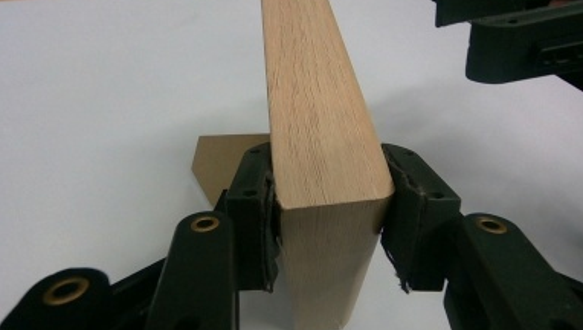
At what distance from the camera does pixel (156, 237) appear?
Estimated at 184 millimeters.
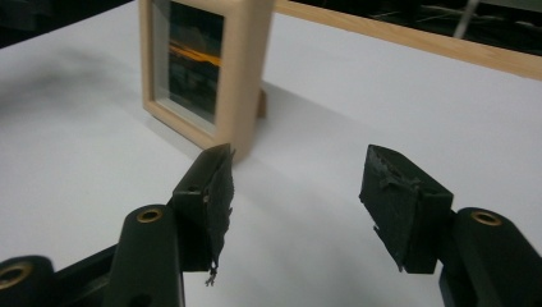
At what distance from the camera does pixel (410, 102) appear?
Estimated at 269 millimeters.
